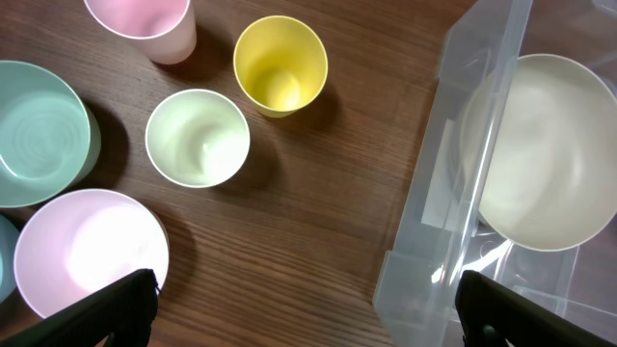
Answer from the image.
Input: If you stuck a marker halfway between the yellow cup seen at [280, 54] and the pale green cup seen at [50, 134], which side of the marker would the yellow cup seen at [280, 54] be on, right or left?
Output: right
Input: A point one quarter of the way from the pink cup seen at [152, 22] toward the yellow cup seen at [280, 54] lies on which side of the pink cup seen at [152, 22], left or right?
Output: right
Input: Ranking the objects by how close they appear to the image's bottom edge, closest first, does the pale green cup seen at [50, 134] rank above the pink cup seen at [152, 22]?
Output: yes
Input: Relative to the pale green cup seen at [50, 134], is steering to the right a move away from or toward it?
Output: away from
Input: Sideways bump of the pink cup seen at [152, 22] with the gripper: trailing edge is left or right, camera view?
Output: right
